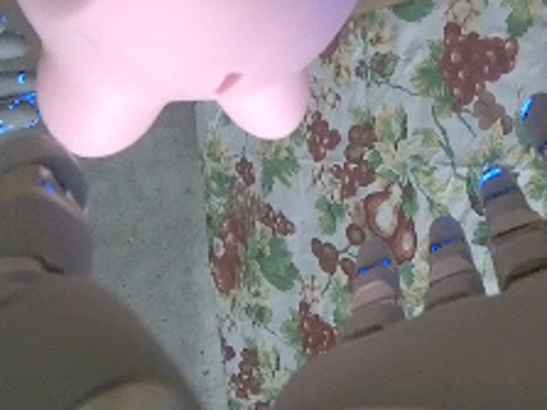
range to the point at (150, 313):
95.6 centimeters.
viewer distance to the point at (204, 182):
95.9 centimeters.
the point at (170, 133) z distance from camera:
96.6 centimeters.
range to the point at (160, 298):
96.2 centimeters.
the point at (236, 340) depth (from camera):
94.6 centimeters.
